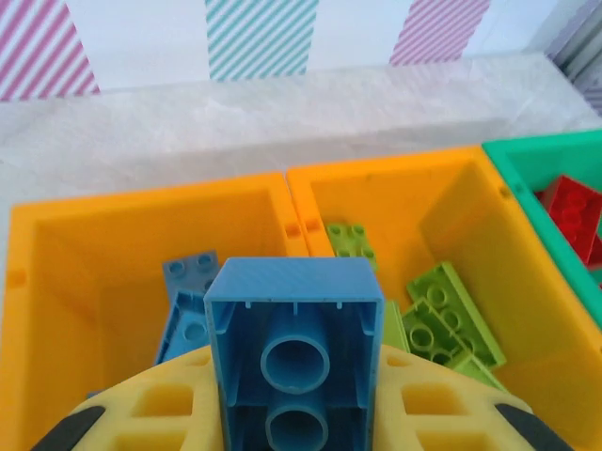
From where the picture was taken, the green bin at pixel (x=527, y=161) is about 0.228 m away.
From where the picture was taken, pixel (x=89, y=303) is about 0.200 m away.
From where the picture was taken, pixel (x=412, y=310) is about 0.206 m away.
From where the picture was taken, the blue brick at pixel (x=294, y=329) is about 0.064 m away.
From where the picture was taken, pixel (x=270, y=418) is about 0.067 m away.
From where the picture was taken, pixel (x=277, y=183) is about 0.180 m away.
